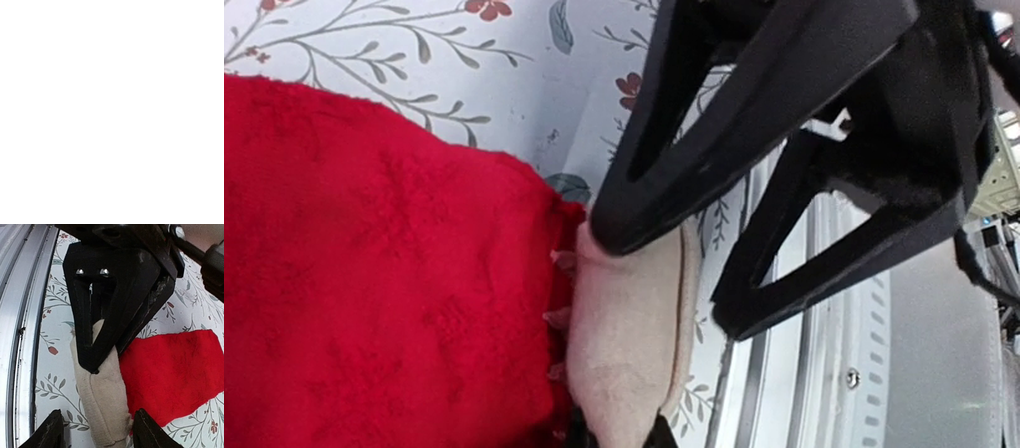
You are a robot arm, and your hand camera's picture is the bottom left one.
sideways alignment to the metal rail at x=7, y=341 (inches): 3.0 to the left
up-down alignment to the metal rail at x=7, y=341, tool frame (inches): 1.2 up
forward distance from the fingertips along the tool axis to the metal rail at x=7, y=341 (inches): 1.7
